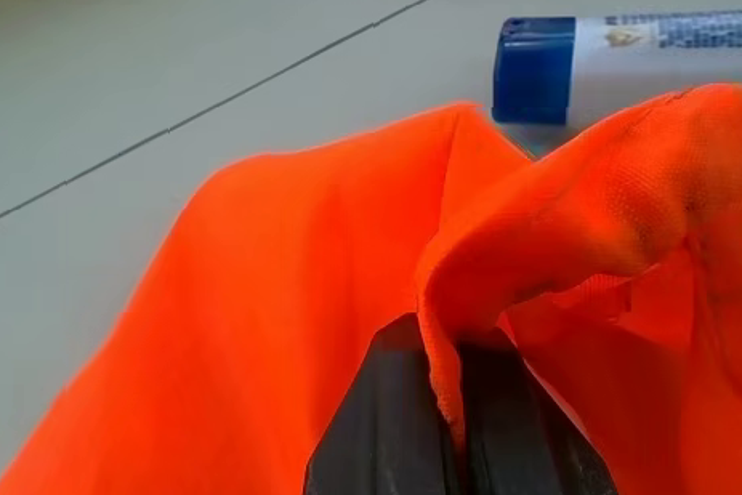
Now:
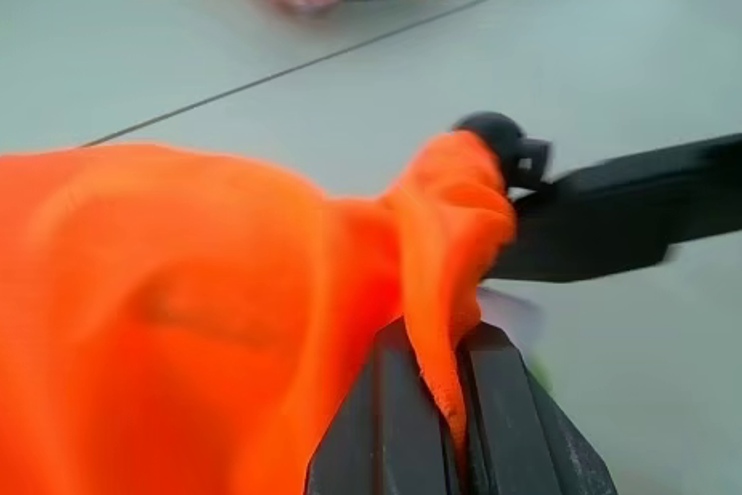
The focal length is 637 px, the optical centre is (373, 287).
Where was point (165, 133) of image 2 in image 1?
[372, 40]
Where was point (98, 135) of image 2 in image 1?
[311, 50]
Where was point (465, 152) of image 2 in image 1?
moved
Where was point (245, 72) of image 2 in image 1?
out of view
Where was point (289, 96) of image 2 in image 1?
out of view
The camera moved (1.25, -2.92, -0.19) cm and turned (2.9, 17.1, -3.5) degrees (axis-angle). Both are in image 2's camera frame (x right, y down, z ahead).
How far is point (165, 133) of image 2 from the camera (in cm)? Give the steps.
Same point in image 1: (372, 40)
Lens distortion: small
Corrected for the turn = (372, 40) rotated by (-2.9, -17.1, 3.5) degrees = (193, 61)
Disparity in y = 61 - 133 = -72 px
Pixels from centre = 61 - 287 = -226 px
Depth = (focal length * move down - pixels from centre * move ahead) / disparity = (637 * (-2.92) - (-226) * (-0.19)) / (-72) = (-1860.04 - 42.94) / (-72) = -1902.98 / (-72) = 26.4 cm
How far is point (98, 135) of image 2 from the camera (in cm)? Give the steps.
Same point in image 1: (311, 50)
Lens distortion: small
Corrected for the turn = (311, 50) rotated by (-2.9, -17.1, 3.5) degrees = (125, 61)
Disparity in y = 61 - 135 = -74 px
Pixels from centre = 61 - 287 = -226 px
Depth = (focal length * move down - pixels from centre * move ahead) / disparity = (637 * (-2.92) - (-226) * (-0.19)) / (-74) = (-1860.04 - 42.94) / (-74) = -1902.98 / (-74) = 25.7 cm
